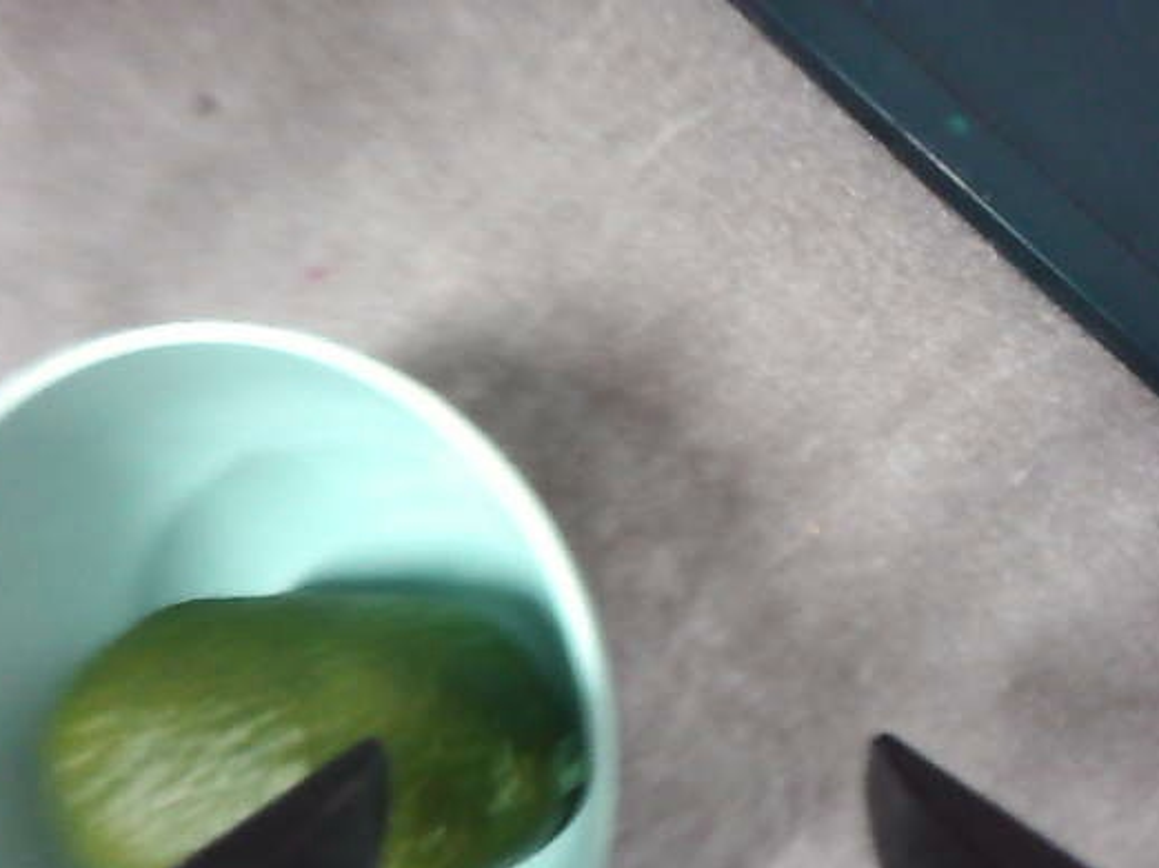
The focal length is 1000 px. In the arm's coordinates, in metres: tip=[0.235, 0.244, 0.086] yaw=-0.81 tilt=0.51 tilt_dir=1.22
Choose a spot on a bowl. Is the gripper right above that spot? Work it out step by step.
Bowl: at (562, 578)
Spot straight below the gripper: (707, 720)
Offset right in the picture ≈ -0.010 m
Offset up in the picture ≈ 0.024 m
Picture right, in the arm's axes = (cos(yaw), sin(yaw)) = (cos(-0.81), sin(-0.81)) = (0.689, -0.724)
Picture up, in the arm's axes = (-sin(yaw), cos(yaw)) = (0.724, 0.689)
Move = offset right × picture right + offset up × picture up = -0.010 × (0.689, -0.724) + 0.024 × (0.724, 0.689) = (0.010, 0.024) m
Goal = tip + move = (0.235, 0.244) + (0.010, 0.024) = (0.245, 0.268) m
Distance to move = √(0.010² + 0.024²) = 0.026 m
Lined up (within 0.02 m)? 0.026 ≥ 0.02, so no
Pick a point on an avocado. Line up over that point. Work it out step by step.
Avocado: at (285, 744)
Spot straight below the gripper: (707, 720)
Offset right in the picture ≈ -0.052 m
Offset up in the picture ≈ 0.001 m
Picture right, in the arm's axes = (cos(yaw), sin(yaw)) = (cos(-0.81), sin(-0.81)) = (0.689, -0.724)
Picture up, in the arm's axes = (-sin(yaw), cos(yaw)) = (0.724, 0.689)
Move = offset right × picture right + offset up × picture up = -0.052 × (0.689, -0.724) + 0.001 × (0.724, 0.689) = (-0.035, 0.038) m
Goal = tip + move = (0.235, 0.244) + (-0.035, 0.038) = (0.200, 0.282) m
Distance to move = √((-0.035)² + 0.038²) = 0.052 m
Already lined up (within 0.02 m)? 0.052 ≥ 0.02, so no
